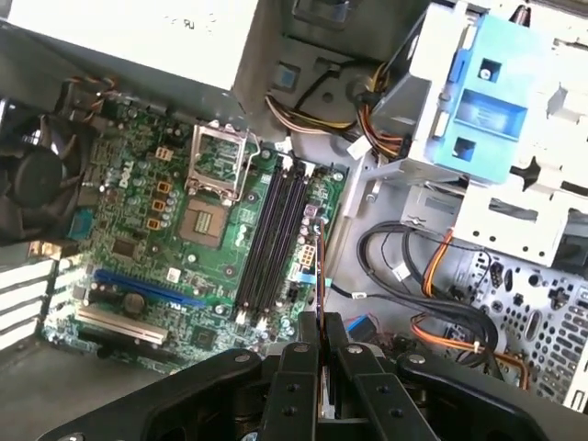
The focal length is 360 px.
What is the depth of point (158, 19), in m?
0.199
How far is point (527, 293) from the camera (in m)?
0.277
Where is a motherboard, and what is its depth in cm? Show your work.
Position in the image: (198, 231)
Edge pixels: (165, 372), (225, 127)
Size in pixels = √((225 - 165)² + (372 - 127)²) = 252 px
True size ≈ 24.6 cm
Distance = focal length × true size / size in pixels = 360 × 24.6 / 252 = 35.1 cm
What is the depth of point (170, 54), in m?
0.200
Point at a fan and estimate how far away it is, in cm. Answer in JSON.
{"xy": [46, 149], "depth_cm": 24.7}
